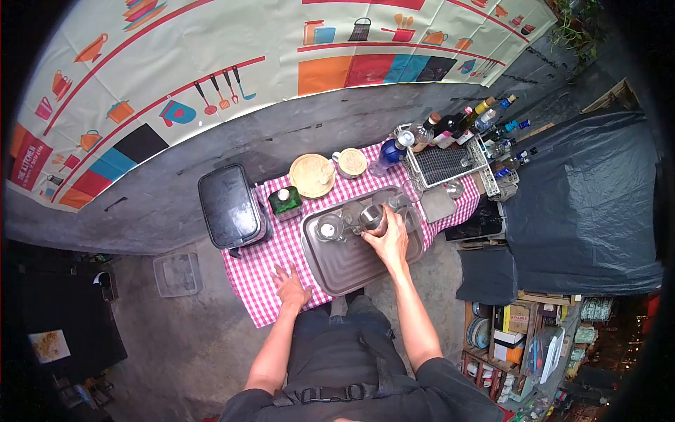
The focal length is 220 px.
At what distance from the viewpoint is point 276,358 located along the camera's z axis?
40.4cm

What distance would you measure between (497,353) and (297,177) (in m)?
1.83

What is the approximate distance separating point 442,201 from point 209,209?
2.585 feet

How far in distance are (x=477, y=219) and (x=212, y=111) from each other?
1.39m

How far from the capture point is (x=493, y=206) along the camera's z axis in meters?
1.06

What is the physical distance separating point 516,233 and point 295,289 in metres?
1.23

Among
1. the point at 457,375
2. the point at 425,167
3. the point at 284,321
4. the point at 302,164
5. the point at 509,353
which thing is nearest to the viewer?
the point at 457,375

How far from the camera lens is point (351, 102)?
516mm

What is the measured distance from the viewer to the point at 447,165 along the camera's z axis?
0.84 metres

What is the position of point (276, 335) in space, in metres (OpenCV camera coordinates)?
(-0.153, 0.305, 0.456)

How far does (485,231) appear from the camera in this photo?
116.8cm

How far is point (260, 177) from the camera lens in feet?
2.44

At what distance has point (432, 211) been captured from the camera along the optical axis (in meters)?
0.77

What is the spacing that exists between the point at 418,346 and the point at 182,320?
1576mm

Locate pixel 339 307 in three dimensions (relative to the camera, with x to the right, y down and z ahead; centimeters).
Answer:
(0.4, 64.4, 135.5)

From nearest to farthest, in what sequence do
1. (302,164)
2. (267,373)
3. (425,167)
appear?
1. (267,373)
2. (302,164)
3. (425,167)

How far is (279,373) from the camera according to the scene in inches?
14.96

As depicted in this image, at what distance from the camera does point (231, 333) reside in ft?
3.91

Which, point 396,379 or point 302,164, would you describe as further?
point 302,164

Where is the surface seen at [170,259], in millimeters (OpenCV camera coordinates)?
(-1250, 353, 1221)

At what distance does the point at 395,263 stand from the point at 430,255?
1206mm

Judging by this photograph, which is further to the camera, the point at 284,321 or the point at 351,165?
the point at 351,165

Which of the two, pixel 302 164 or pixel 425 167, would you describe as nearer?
pixel 302 164
